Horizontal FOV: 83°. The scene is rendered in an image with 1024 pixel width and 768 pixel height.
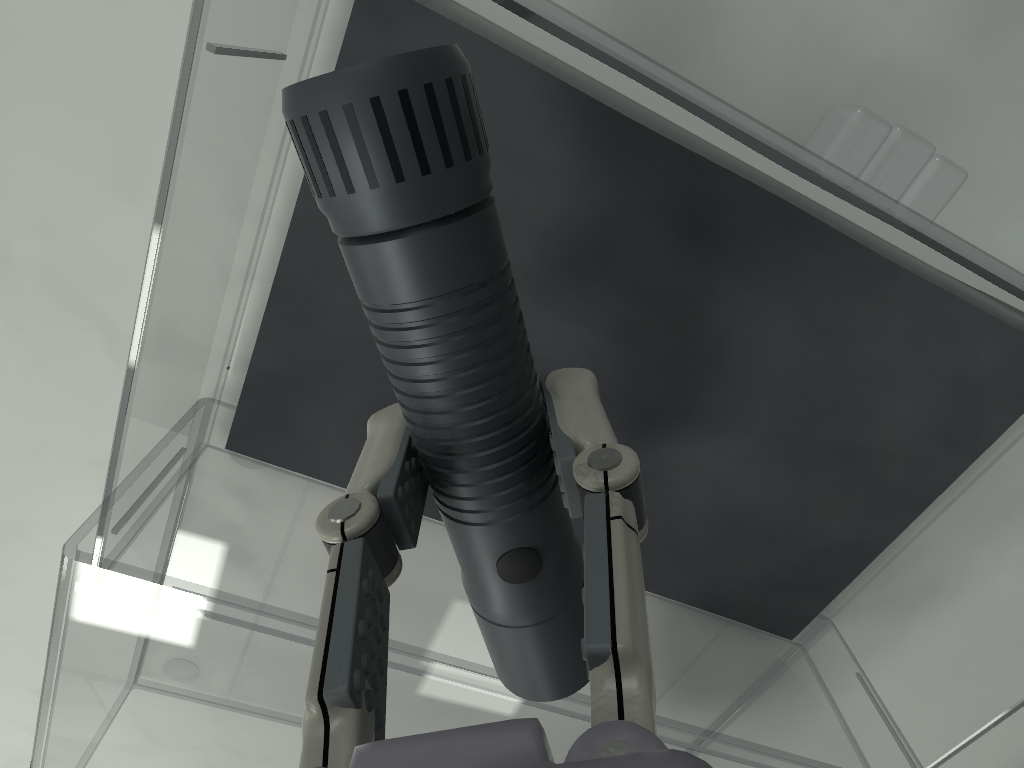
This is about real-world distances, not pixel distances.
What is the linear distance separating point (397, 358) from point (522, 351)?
0.079 feet

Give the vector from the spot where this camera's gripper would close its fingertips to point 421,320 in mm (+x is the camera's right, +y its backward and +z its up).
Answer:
(-10, 28, 26)

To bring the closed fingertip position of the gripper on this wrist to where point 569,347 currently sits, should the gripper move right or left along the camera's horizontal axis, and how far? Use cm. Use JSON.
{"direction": "right", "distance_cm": 2.6}

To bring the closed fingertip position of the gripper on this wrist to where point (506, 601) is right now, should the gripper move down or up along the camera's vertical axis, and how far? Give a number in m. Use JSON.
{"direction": "down", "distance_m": 0.036}

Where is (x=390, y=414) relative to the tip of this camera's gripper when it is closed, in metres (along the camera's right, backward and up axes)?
(-0.022, -0.005, 0.008)

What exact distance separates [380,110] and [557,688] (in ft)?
0.45

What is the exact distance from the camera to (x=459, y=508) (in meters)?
0.12

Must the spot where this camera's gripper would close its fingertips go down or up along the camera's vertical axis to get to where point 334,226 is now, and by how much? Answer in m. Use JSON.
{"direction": "up", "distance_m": 0.042}

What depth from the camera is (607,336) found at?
7.99 inches

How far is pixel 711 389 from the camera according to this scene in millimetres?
214

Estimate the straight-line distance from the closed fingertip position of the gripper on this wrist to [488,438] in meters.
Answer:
0.02

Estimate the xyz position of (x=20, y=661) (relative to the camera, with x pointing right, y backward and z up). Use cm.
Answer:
(-24.9, -29.1, -14.1)

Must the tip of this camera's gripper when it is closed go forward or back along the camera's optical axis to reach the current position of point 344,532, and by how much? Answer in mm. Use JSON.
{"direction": "back", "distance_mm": 27}

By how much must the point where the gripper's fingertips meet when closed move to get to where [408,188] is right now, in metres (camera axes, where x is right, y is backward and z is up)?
(-0.010, 0.040, 0.045)

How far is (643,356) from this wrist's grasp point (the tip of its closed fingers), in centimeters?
9.8

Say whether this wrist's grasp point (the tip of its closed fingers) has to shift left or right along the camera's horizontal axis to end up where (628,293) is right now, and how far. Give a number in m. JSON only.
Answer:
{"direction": "right", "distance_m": 0.046}

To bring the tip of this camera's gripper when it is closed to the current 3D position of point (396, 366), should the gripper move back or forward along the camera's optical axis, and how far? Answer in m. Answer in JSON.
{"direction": "back", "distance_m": 0.020}

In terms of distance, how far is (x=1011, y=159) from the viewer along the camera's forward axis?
18.8 cm

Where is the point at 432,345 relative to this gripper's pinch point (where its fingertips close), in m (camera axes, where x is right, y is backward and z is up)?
(-0.008, 0.026, 0.022)

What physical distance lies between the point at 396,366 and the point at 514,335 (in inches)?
0.91
